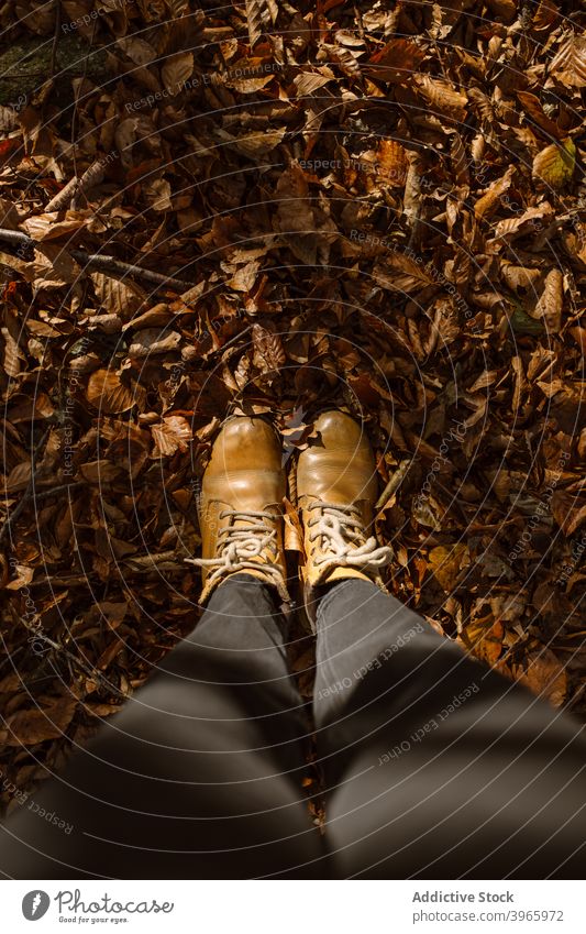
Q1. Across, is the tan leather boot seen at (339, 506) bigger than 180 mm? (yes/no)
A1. No.

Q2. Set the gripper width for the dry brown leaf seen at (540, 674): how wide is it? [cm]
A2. That'd be about 4.9 cm.

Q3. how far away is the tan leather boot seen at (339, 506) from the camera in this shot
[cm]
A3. Maybe 99.5 cm.

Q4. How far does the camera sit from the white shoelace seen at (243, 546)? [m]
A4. Depth: 0.952 m.

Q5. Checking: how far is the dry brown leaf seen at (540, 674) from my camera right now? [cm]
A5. I'd say 96.2 cm.

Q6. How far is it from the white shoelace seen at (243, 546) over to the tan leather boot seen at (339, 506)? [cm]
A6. About 12.7 cm apart.

